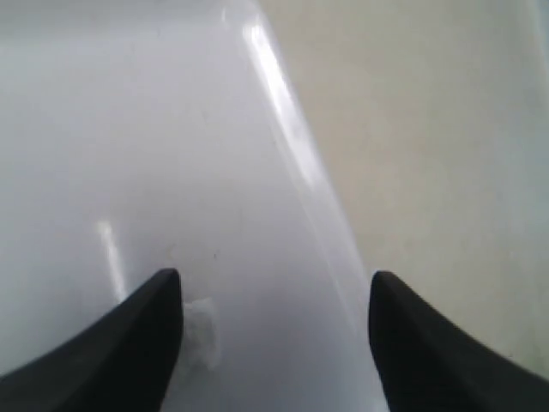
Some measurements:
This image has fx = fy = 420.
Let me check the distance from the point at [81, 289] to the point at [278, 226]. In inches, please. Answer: 3.9 inches
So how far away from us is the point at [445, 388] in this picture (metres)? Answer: 0.072 metres
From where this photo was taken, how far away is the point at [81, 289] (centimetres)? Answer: 13.7 centimetres
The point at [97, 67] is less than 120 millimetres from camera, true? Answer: no
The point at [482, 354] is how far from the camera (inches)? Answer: 3.0 inches
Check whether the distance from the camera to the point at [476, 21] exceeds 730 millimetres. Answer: no
